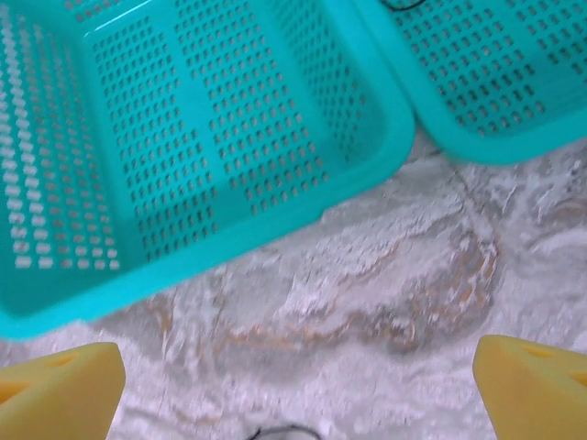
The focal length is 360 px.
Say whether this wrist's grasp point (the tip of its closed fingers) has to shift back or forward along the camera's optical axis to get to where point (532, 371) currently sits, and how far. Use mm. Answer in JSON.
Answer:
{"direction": "back", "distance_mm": 21}

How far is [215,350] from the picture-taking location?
27.3 centimetres

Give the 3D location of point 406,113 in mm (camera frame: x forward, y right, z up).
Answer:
(174, 55, 52)

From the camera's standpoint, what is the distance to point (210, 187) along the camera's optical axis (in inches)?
11.96

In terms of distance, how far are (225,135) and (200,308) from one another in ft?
0.488

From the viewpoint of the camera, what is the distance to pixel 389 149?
0.172 metres

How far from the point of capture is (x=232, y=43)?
1.107 ft

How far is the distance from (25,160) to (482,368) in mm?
308

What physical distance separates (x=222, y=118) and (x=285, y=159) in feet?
0.244

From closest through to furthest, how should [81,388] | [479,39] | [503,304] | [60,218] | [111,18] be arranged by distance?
1. [81,388]
2. [503,304]
3. [60,218]
4. [479,39]
5. [111,18]

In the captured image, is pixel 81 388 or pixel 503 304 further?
pixel 503 304

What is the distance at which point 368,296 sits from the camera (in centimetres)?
25.9

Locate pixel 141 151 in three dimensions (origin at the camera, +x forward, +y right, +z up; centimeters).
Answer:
(32.7, -14.0, 6.3)

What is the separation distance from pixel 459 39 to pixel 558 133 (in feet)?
0.556

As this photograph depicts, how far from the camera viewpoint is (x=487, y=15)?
0.289 meters

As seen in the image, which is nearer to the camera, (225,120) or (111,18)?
(225,120)

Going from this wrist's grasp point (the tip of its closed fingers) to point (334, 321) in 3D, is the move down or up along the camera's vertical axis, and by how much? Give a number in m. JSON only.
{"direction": "down", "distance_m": 0.038}

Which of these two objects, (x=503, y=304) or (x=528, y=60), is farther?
(x=528, y=60)

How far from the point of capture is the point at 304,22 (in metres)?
0.253

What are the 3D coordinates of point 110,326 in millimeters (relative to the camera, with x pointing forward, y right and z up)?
(297, -154, -89)

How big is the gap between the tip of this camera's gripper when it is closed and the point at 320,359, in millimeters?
176

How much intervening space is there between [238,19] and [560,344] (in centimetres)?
36.9

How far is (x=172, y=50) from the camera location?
0.347m

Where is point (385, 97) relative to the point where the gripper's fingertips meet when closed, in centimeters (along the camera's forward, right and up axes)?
(8.5, 4.4, 9.7)

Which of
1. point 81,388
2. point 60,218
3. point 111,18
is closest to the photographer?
point 81,388

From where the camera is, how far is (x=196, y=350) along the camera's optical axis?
0.907ft

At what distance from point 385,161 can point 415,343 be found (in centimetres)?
14.0
